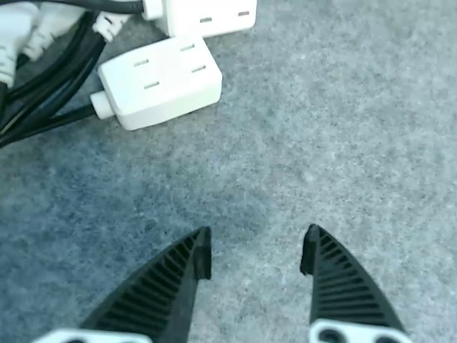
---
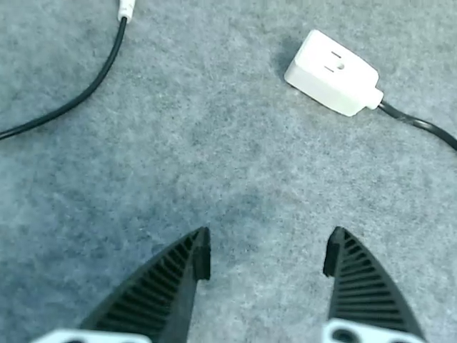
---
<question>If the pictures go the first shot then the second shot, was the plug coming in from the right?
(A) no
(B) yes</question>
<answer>(A) no</answer>
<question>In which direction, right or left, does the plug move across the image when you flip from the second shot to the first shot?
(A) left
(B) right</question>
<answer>(A) left</answer>
